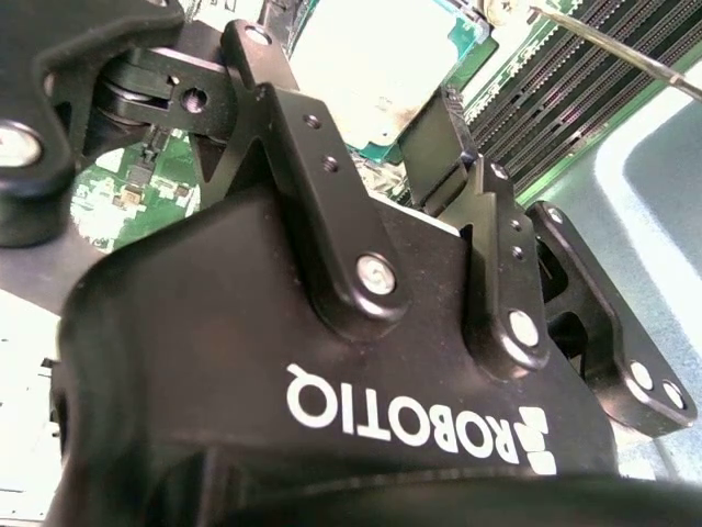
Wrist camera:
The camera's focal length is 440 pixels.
Estimate the camera's range to point column 43, row 47. Give it in centimetres.
7
Which is closer: point column 472, row 161, point column 75, row 49?
point column 75, row 49
Say which is nearer to the lens: point column 591, row 408 or point column 349, row 378.
point column 349, row 378
What's the camera's distance to point column 599, row 344? Give it in centimetres.
10
What's the z-distance of point column 294, row 153 from the camera? Give it in centimetres.
8
I'm wondering how far point column 294, row 153 is from point column 472, row 161. Give it in centimetres.
7
How far would I have to move to get from point column 75, row 49 to point column 591, row 408 in a straight line? Give it in centimetres.
12
